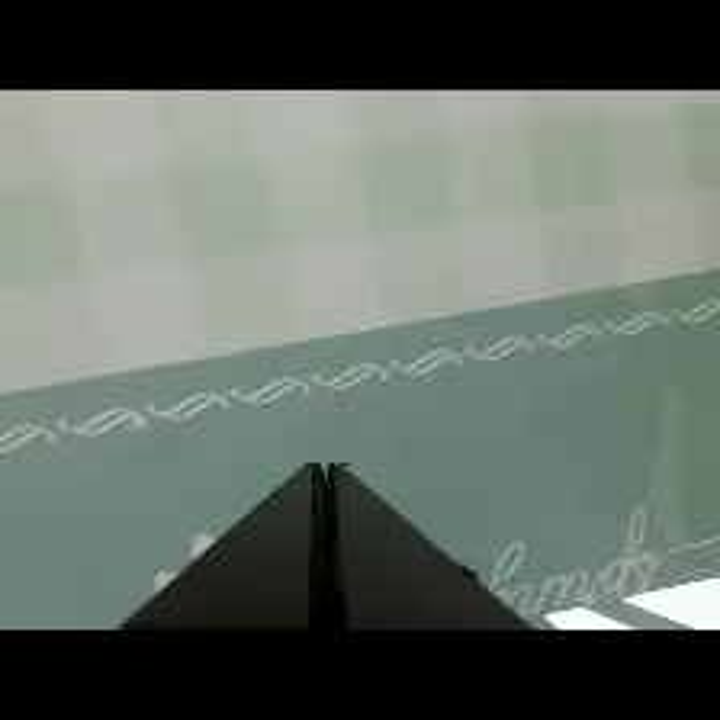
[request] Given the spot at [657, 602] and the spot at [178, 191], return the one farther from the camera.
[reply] the spot at [657, 602]
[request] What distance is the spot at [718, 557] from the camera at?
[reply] 38 cm
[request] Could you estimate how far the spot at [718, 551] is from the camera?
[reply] 38 cm
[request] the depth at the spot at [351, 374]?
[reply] 33 cm
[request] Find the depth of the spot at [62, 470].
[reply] 31 cm
